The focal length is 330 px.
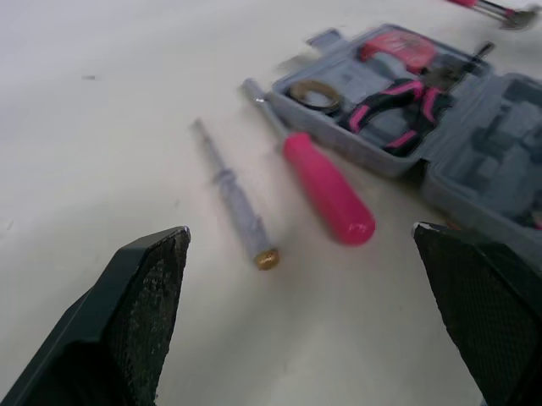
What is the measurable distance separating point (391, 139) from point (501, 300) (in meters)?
0.177

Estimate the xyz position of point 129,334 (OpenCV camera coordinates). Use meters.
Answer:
(-0.027, 0.024, 0.062)

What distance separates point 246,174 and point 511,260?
0.159 meters

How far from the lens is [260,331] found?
0.148 metres

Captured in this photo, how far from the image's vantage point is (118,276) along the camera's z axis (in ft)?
0.216

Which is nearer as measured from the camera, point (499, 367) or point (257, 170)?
point (499, 367)

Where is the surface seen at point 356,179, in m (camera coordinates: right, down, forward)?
(0.054, -0.016, 0.214)

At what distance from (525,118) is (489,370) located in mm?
263

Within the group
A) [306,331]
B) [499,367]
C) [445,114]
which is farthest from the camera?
[445,114]

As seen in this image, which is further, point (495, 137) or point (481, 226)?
point (495, 137)

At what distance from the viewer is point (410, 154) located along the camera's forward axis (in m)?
0.205

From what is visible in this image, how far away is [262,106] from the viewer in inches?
10.04

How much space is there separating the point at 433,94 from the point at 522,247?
128 millimetres

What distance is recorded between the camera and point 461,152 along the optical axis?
21.6cm

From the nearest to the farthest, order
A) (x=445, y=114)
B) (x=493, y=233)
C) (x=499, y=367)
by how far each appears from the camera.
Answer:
1. (x=499, y=367)
2. (x=493, y=233)
3. (x=445, y=114)

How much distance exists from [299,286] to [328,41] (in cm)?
24.3

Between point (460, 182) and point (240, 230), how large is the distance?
132 millimetres

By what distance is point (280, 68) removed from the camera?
30.2 centimetres

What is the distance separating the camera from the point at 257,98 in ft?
0.859

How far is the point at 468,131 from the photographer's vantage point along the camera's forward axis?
0.754 feet

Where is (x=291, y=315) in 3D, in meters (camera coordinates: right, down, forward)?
(0.009, 0.051, 0.154)

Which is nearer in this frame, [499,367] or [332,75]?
[499,367]

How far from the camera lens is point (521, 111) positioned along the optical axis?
26.2 cm
